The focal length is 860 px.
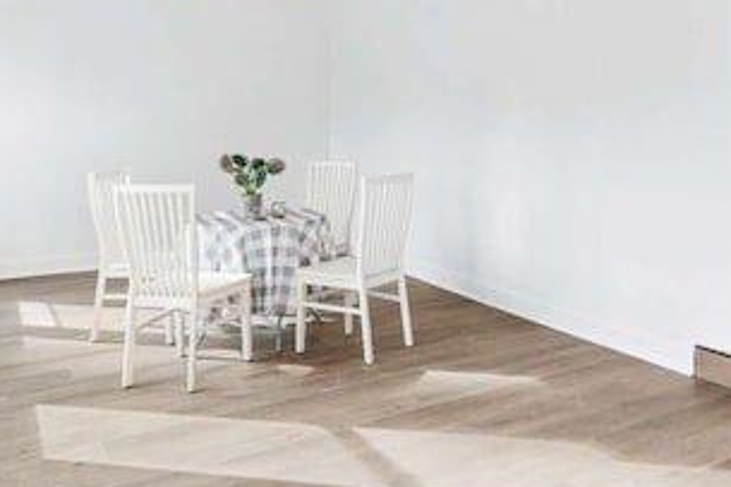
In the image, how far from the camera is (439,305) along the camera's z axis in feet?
19.6

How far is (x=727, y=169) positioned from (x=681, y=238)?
0.48m

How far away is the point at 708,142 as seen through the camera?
3.95 meters

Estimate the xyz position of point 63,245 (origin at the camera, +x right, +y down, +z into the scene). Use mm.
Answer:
(-2485, -16, 7832)

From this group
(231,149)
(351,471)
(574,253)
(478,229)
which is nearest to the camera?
(351,471)

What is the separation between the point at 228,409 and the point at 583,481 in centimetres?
171

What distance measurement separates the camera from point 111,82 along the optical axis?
25.6 ft

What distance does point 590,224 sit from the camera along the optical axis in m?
4.85

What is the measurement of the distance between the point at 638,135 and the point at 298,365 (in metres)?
2.18

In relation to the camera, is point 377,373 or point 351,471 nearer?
point 351,471

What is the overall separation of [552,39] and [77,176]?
4.53 meters

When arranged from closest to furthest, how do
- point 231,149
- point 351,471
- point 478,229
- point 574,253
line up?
1. point 351,471
2. point 574,253
3. point 478,229
4. point 231,149

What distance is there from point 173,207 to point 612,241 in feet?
7.59

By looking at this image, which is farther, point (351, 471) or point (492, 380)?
point (492, 380)

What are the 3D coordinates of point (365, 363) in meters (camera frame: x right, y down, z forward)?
(0.02, 0.62, 4.70)

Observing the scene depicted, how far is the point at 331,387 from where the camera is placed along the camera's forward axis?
4.35 m

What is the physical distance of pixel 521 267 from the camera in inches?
219

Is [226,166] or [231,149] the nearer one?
[226,166]

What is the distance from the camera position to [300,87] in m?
8.40

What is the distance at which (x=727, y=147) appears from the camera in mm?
3841

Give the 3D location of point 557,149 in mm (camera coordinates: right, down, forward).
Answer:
(1170, -567, 5117)

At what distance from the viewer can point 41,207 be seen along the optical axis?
773 centimetres

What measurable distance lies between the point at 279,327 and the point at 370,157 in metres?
3.00
